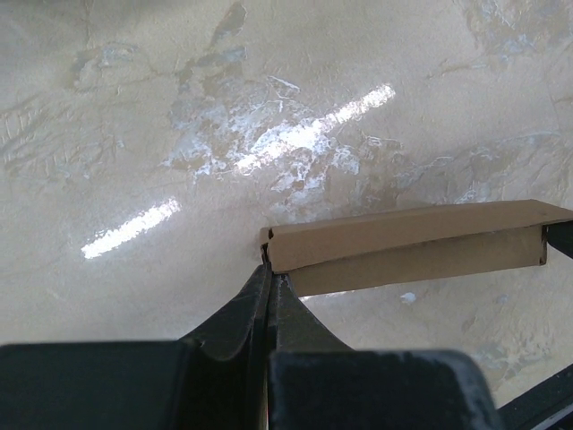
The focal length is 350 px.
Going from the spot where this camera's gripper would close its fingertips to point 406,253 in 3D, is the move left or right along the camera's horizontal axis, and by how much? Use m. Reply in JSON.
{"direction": "right", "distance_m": 0.058}

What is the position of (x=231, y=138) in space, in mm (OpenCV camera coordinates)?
(-40, -52, 230)

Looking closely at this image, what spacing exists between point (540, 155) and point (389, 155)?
0.366 ft

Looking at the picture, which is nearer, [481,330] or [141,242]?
[141,242]

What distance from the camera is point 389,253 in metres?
0.150

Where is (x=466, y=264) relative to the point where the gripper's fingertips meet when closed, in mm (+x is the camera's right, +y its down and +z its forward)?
(88, -3, 12)

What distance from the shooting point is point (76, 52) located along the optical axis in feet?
0.721

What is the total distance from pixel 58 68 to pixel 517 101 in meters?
0.309

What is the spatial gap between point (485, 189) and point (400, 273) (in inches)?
5.25

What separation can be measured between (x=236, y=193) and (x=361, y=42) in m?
0.132

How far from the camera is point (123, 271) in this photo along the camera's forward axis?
0.747ft

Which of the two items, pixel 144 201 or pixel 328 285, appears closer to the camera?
pixel 328 285

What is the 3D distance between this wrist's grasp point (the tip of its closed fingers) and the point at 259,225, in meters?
0.089

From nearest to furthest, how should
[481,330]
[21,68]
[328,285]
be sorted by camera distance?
1. [328,285]
2. [21,68]
3. [481,330]

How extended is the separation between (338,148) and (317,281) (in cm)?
11.5

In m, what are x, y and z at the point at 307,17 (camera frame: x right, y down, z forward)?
(0.010, -0.133, 0.231)

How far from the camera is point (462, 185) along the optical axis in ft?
0.800

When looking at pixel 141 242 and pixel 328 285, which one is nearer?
pixel 328 285

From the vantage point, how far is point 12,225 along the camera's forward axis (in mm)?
221

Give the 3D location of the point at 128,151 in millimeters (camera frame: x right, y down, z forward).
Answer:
(-106, -43, 225)

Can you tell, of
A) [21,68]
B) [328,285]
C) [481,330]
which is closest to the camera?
[328,285]

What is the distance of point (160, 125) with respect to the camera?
226 mm

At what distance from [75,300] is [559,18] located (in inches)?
15.10

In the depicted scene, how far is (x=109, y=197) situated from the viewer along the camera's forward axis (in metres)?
0.225

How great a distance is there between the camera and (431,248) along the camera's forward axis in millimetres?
153

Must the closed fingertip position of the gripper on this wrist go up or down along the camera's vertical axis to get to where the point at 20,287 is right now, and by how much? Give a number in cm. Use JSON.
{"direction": "down", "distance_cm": 2.0}

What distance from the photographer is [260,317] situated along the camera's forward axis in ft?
0.300
